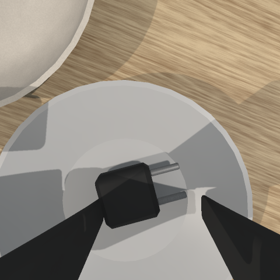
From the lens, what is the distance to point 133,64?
0.132m

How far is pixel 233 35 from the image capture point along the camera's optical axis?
130 mm

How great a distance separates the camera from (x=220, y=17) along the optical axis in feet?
0.425

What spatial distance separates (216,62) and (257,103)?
0.134 ft

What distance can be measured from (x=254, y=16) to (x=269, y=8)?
0.012 meters

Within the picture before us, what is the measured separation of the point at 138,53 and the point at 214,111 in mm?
66

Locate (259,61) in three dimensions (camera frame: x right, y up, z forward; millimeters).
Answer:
(83, 54, 131)

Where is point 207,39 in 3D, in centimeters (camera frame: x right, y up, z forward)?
(4.7, 6.9, 13.0)

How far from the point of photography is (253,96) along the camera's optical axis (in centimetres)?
13.2

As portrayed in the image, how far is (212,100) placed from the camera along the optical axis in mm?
132

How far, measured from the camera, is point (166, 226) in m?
0.133

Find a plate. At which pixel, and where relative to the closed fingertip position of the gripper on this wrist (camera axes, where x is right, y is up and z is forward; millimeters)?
(110, 139), offset (-28, 44, 6)

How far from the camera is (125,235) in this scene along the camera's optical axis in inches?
5.25

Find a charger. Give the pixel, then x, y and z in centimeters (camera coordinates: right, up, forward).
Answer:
[132, 194], at (-0.5, -3.2, 11.3)

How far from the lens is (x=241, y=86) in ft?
0.432

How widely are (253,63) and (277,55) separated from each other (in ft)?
0.058
